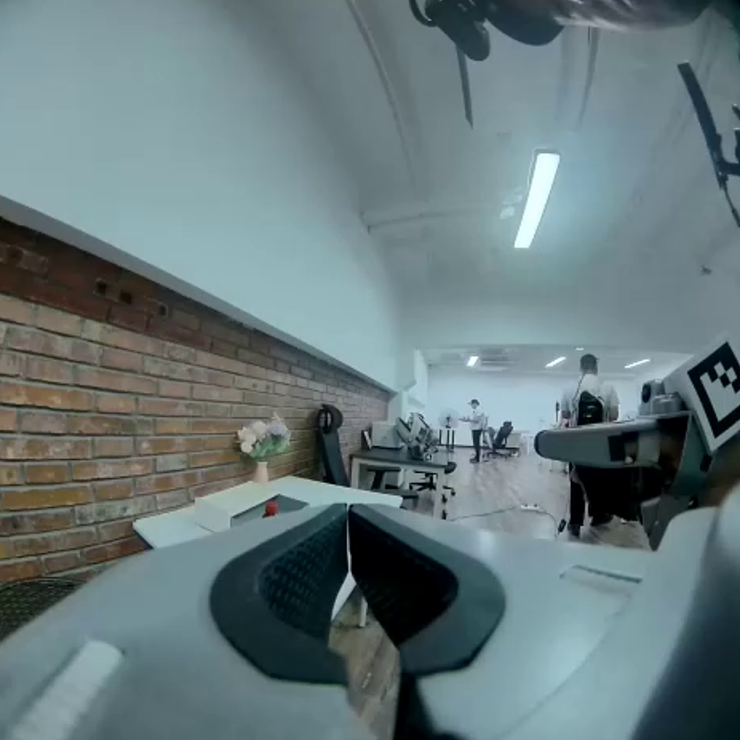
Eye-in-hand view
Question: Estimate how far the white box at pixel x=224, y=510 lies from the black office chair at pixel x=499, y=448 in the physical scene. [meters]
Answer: The distance is about 6.315 meters.

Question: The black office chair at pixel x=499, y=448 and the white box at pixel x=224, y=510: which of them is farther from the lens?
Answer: The black office chair.

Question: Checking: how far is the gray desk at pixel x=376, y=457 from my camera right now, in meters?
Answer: The gray desk at pixel x=376, y=457 sits about 1.931 meters away.

